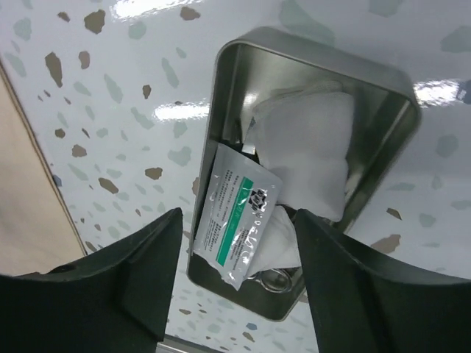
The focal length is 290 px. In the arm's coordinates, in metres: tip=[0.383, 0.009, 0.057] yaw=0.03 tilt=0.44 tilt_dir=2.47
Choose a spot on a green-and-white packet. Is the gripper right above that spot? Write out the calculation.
Green-and-white packet: at (243, 193)
Spot straight below the gripper: (255, 186)
Offset right in the picture ~ -0.007 m
Offset up in the picture ~ -0.007 m
Picture right, in the arm's axes = (cos(yaw), sin(yaw)) = (cos(0.03), sin(0.03)) = (1.000, 0.030)
Picture up, in the arm's axes = (-sin(yaw), cos(yaw)) = (-0.030, 1.000)
Move = offset right * picture right + offset up * picture up = -0.007 * (1.000, 0.030) + (-0.007) * (-0.030, 1.000) = (-0.007, -0.007) m
Goal = tip + move = (0.383, 0.009) + (-0.007, -0.007) = (0.376, 0.002) m
Distance to move = sqrt((-0.007)**2 + (-0.007)**2) = 0.010 m
Lined up (within 0.02 m)? 0.010 < 0.02, so yes
